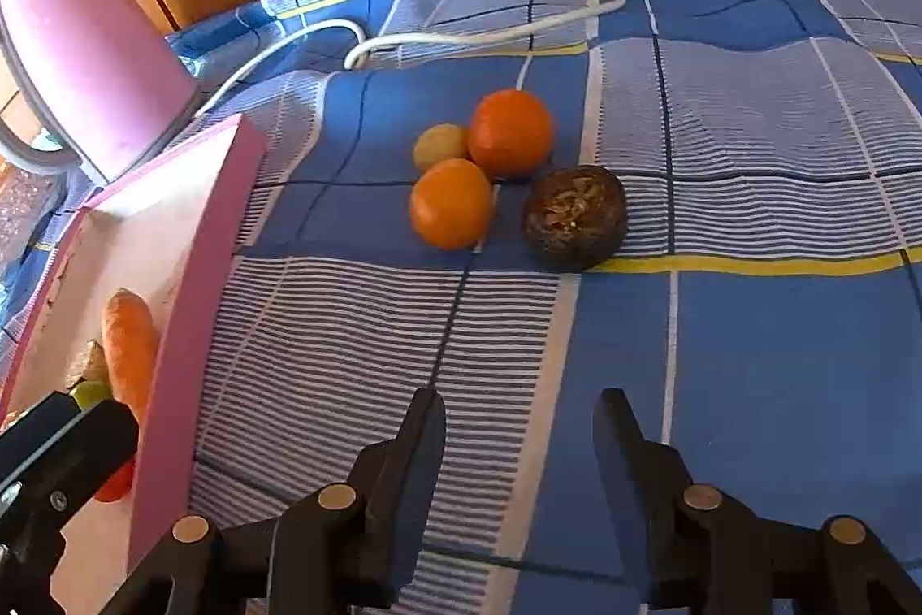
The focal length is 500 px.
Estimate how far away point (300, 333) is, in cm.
19.0
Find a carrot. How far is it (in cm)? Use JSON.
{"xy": [129, 333], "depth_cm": 17.6}
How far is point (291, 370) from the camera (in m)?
0.179
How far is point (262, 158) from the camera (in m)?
0.280
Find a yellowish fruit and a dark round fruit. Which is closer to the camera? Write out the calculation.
Yellowish fruit: at (440, 142), depth ≈ 21.8 cm
Dark round fruit: at (576, 209), depth ≈ 17.2 cm
Comparison: 17.2 < 21.8
Answer: dark round fruit
